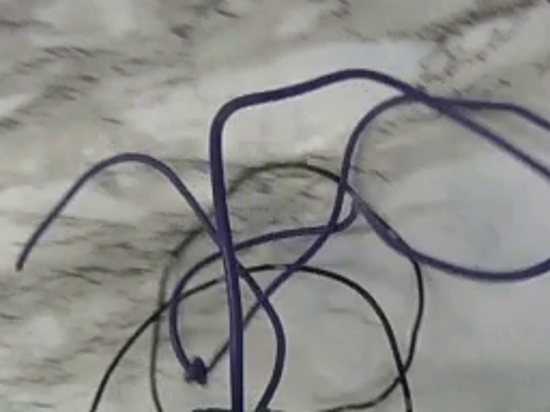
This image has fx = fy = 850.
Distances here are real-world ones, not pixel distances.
For the log: distance between the point at (540, 104) and the point at (478, 151)? A rough figure will do.

About 2 centimeters.

Does the point at (540, 104) lie beyond 42 centimeters of the camera?

No.

how far apart the point at (286, 329) and the point at (329, 56)
A rough figure will do.

About 7 centimeters.

Guess how far the point at (402, 402) is from the lens. A rough figure will do.

About 21 centimeters.

does the point at (190, 297) exceed 40 centimeters in distance from the camera

No.

